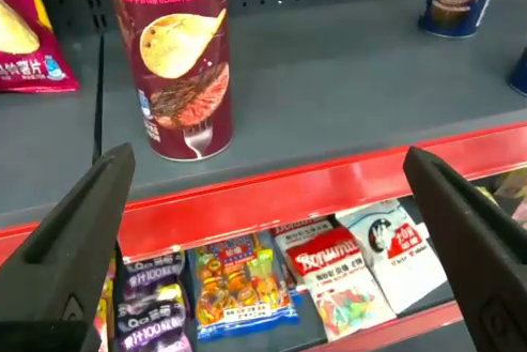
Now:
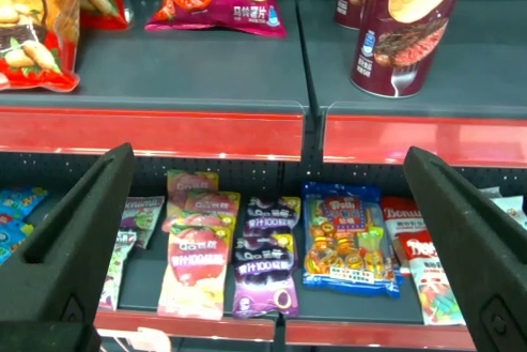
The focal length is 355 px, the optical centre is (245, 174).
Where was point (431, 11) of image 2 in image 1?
[197, 61]
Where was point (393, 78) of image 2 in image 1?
[188, 140]
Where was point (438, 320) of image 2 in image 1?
[340, 332]
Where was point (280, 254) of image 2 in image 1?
[169, 309]
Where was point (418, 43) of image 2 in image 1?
[198, 98]
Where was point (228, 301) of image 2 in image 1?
out of view
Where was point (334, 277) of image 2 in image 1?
[229, 321]
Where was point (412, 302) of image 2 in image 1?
[312, 321]
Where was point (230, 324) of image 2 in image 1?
out of view
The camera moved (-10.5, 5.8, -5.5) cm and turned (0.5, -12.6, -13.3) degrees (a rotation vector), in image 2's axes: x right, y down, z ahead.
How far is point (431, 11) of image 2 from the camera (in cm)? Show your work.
Match in image 1: (197, 61)
Lens distortion: small
With the camera's turn undone = (197, 61) rotated by (-0.5, 12.6, 13.3) degrees = (302, 65)
Disparity in x = 302 − 431 = -129 px
Pixels from centre = 302 − 245 = 57 px
Depth = (focal length × move right − pixels from centre × move ahead) / disparity = (355 × (-10.5) − 57 × (-5.5)) / (-129) = (-3727.5 − (-313.5)) / (-129) = -3414 / (-129) = 26.5 cm
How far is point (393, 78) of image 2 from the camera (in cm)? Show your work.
Match in image 1: (188, 140)
Lens distortion: small
With the camera's turn undone = (188, 140) rotated by (-0.5, 12.6, 13.3) degrees = (275, 140)
Disparity in x = 275 − 393 = -118 px
Pixels from centre = 275 − 245 = 30 px
Depth = (focal length × move right − pixels from centre × move ahead) / disparity = (355 × (-10.5) − 30 × (-5.5)) / (-118) = (-3727.5 − (-165)) / (-118) = -3562.5 / (-118) = 30.2 cm
